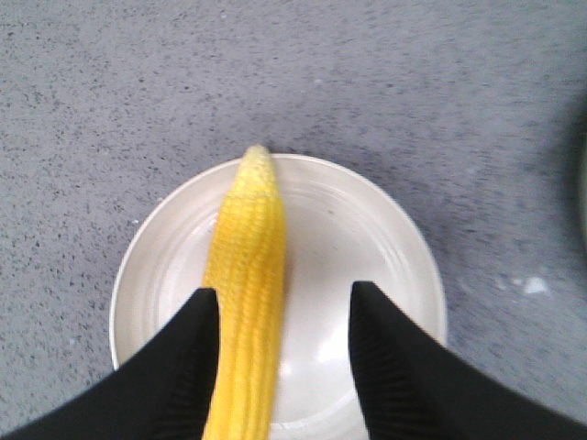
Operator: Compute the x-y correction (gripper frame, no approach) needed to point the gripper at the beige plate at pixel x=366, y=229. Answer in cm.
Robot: 5.3 centimeters right, 4.4 centimeters down
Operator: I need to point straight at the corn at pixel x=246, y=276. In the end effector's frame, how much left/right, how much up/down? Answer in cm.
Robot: 1.9 centimeters left, 5.1 centimeters down
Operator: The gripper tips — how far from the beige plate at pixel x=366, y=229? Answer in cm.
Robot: roughly 16.7 centimeters
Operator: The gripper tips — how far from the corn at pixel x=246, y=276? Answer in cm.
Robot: roughly 12.2 centimeters
